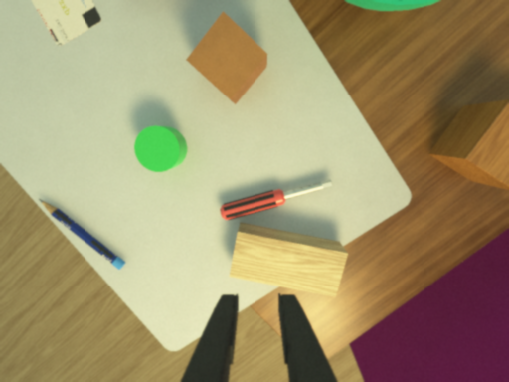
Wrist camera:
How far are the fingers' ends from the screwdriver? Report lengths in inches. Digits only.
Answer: 6.7
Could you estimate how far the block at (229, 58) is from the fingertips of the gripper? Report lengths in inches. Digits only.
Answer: 7.7
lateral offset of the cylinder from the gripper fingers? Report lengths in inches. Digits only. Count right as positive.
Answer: -3.7
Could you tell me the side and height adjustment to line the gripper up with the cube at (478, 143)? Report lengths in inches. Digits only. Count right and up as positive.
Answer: 7.4, 2.6
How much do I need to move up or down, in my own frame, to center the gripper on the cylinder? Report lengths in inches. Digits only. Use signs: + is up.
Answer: 2.3
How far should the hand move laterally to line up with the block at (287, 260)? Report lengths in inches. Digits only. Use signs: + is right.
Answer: 1.2
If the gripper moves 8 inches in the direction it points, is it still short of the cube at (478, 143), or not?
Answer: no
